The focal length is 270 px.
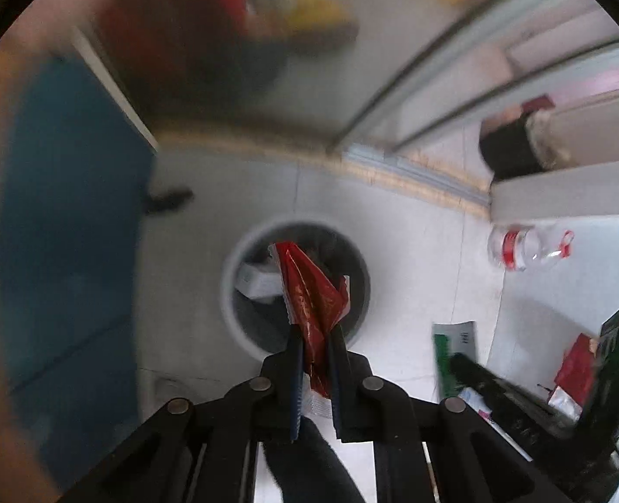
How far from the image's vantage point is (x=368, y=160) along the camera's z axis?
0.749 meters

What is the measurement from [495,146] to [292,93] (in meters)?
0.861

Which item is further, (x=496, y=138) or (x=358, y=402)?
(x=496, y=138)

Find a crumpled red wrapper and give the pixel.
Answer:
[311, 297]

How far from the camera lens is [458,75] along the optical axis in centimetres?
31.7

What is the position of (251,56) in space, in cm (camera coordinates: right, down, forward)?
(-9.7, -33.0, 35.3)

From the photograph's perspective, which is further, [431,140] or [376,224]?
[376,224]

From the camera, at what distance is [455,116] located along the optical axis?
0.447m

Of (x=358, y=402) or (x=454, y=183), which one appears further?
(x=454, y=183)

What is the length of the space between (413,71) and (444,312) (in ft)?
2.554

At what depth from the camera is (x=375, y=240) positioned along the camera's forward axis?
0.755m

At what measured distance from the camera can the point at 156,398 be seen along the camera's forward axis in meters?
0.565

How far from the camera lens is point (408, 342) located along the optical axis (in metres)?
0.788

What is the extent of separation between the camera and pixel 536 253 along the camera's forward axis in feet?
2.313

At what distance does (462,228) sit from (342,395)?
960 mm

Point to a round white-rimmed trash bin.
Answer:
(242, 249)

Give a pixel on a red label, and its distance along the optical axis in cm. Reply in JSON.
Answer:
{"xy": [510, 249], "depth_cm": 77.9}

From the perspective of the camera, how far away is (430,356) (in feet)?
2.679

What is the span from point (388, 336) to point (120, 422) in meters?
0.750

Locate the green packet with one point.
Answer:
(455, 345)

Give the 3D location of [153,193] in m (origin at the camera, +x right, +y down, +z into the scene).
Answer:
(-0.401, -0.153, 0.589)
